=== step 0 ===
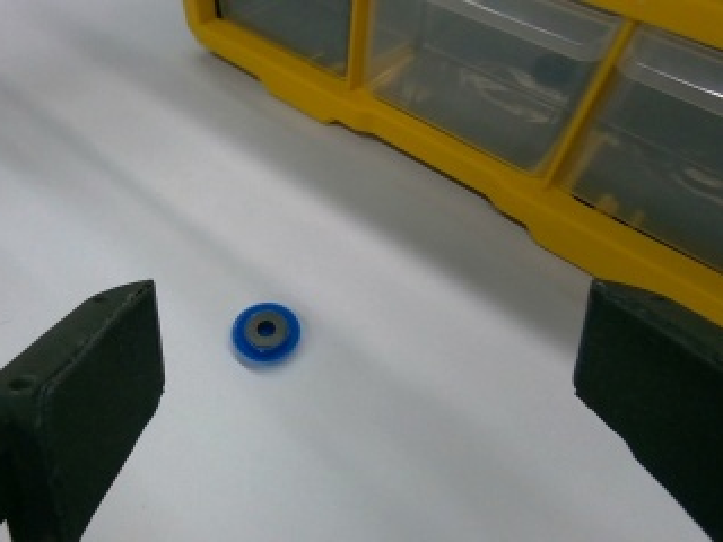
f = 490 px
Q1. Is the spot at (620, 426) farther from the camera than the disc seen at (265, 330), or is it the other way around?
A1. the disc seen at (265, 330)

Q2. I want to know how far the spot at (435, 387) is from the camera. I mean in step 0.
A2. about 20.2cm

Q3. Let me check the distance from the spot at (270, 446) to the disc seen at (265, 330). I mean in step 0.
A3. about 4.7cm

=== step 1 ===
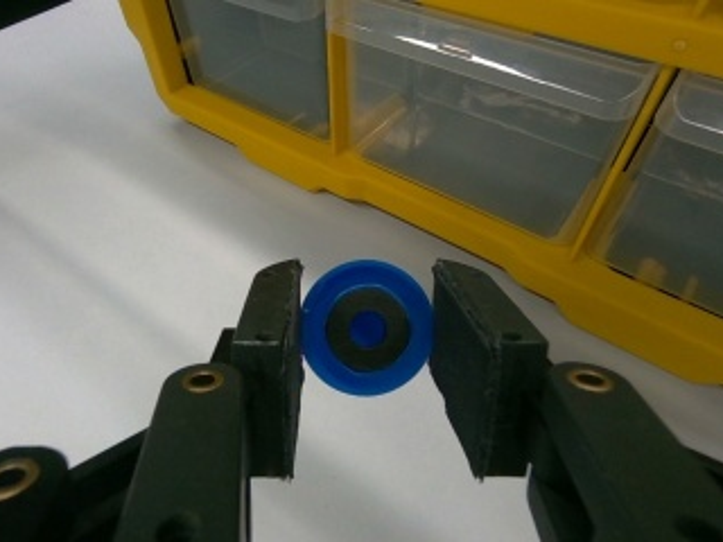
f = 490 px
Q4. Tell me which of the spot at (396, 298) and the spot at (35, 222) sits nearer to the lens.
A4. the spot at (396, 298)

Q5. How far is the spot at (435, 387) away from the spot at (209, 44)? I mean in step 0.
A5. about 26.7cm

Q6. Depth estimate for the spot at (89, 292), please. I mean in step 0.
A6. about 21.6cm

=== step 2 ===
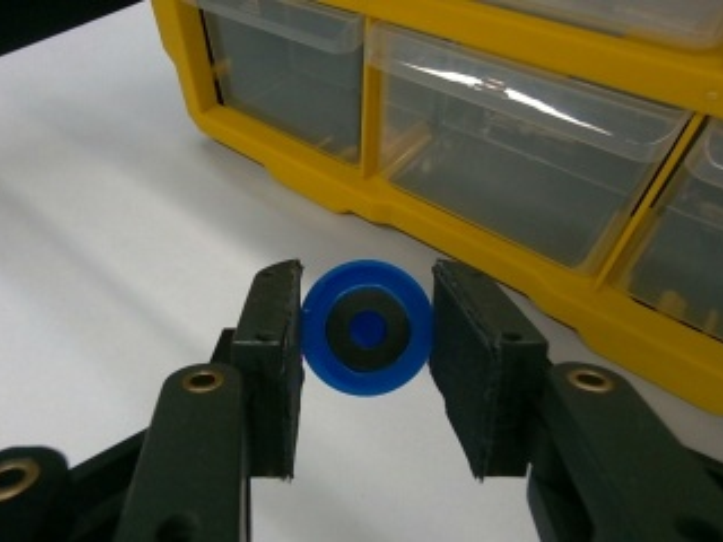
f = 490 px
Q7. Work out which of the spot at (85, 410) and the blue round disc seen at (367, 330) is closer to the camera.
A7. the blue round disc seen at (367, 330)

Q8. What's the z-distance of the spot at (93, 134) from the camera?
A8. about 32.5cm

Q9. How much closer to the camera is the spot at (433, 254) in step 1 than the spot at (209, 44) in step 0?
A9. 8.4cm

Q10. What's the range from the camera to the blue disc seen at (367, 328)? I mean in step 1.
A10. about 8.7cm

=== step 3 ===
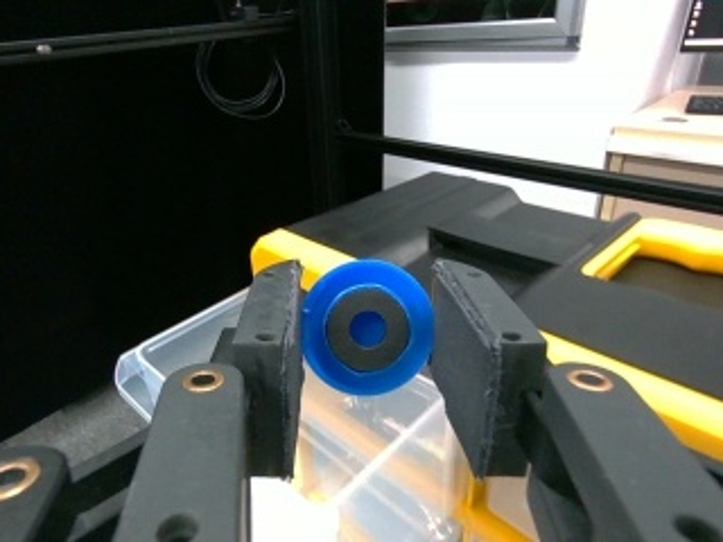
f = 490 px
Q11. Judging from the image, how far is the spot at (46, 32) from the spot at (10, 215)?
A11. about 38.6cm

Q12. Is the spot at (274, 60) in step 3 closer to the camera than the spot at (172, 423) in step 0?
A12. no

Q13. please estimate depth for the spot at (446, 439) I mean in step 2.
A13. about 19.1cm

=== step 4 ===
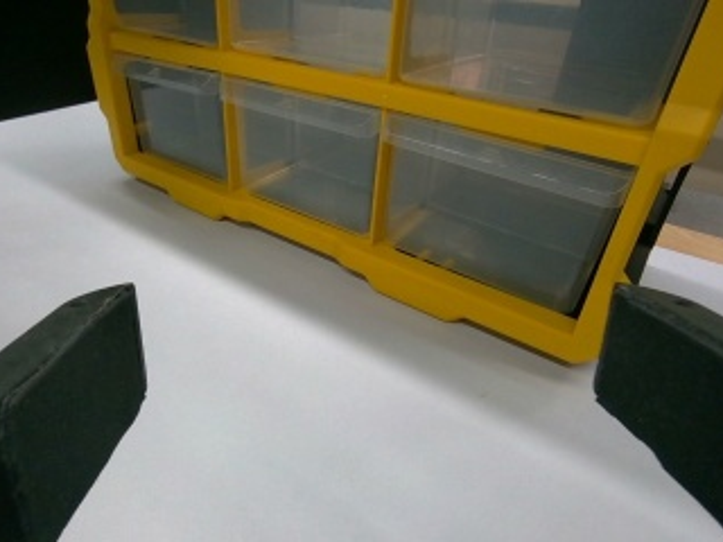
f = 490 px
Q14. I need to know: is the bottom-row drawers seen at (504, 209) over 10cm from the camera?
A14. yes

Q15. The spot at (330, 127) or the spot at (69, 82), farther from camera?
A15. the spot at (69, 82)

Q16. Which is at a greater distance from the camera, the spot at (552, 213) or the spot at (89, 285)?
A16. the spot at (89, 285)

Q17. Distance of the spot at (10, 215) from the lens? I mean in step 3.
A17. about 99.9cm

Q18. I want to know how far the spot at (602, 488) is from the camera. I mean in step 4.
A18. about 19.9cm

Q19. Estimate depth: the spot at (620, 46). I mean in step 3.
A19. about 113.9cm

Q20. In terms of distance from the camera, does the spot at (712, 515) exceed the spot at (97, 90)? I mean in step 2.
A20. no

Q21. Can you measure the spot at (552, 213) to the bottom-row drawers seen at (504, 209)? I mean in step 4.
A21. about 2.3cm

